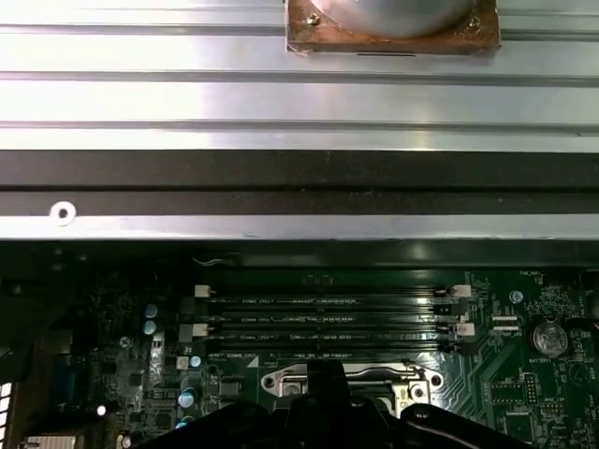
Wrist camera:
<question>Depth of point (531,278) from the viewer (inches)?</question>
<answer>8.8 inches</answer>
<question>Point (227,325) and point (163,350): distance (inches)?</question>
<answer>1.6 inches</answer>
<question>More than 20 inches between the camera and point (346,140)? (yes/no)</question>
<answer>no</answer>
<question>How far do you reckon point (108,68) is from point (346,140) (inches)?</question>
<answer>7.2 inches</answer>
